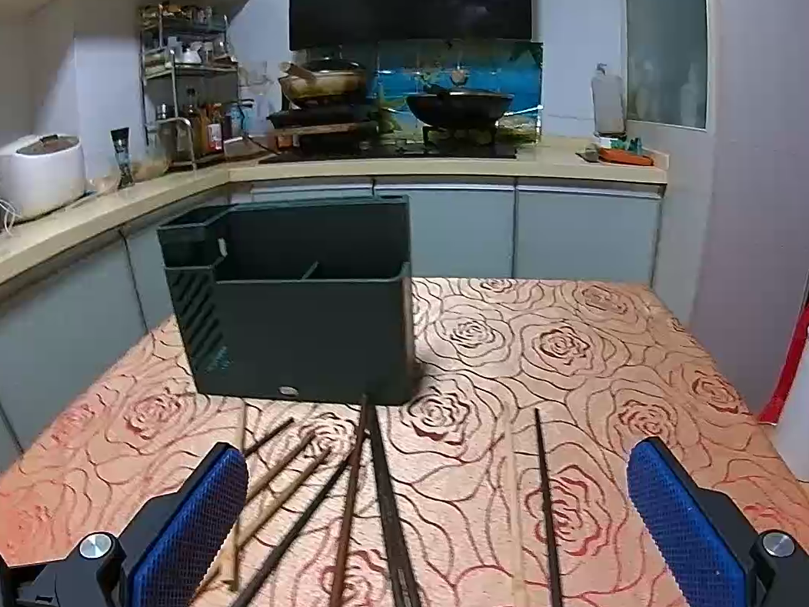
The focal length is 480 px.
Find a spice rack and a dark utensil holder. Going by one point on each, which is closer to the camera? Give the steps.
Spice rack: pixel (184, 76), depth ≈ 130.6 cm
Dark utensil holder: pixel (304, 326), depth ≈ 36.8 cm
Compare the depths: 36.8 < 130.6
Closer: dark utensil holder
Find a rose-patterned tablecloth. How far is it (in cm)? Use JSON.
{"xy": [596, 349], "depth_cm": 47.5}
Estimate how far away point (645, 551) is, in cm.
24.4
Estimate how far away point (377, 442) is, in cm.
34.7
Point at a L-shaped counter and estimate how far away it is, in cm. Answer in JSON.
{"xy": [58, 241], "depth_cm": 64.7}
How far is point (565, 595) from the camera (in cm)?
22.3
